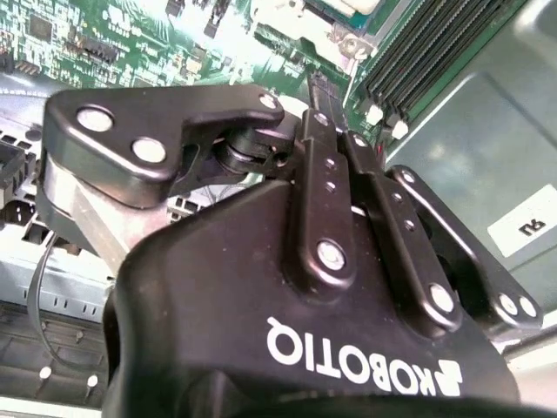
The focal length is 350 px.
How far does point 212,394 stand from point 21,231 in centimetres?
21.7

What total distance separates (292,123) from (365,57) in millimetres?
107

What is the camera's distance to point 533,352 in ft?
0.41

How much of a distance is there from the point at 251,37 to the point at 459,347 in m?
0.18

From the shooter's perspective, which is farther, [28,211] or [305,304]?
[28,211]

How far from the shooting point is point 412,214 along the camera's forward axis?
0.09m

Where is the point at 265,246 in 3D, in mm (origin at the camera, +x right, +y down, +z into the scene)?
(-2, 7, 67)

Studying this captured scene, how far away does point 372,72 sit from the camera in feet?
0.66

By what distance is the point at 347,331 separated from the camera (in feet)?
0.20

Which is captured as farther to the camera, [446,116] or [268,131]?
[446,116]

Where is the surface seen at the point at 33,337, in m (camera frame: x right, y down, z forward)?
(-0.168, 0.089, 0.236)

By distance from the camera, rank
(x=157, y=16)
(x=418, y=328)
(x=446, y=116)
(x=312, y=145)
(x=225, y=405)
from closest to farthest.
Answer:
(x=225, y=405) → (x=418, y=328) → (x=312, y=145) → (x=157, y=16) → (x=446, y=116)

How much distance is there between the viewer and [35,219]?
0.21 m

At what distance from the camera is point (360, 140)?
119 mm

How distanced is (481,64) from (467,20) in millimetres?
26

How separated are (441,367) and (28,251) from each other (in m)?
0.23

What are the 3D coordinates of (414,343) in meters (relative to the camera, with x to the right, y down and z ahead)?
(0.026, 0.025, 0.065)

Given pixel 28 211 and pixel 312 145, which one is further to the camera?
pixel 28 211

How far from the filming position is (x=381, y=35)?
18.9 cm

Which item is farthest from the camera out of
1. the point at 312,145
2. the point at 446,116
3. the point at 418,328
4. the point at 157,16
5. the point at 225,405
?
the point at 446,116

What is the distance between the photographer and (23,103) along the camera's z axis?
23.6 cm

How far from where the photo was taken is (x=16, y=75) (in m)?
0.22

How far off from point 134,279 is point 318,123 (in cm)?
7.8
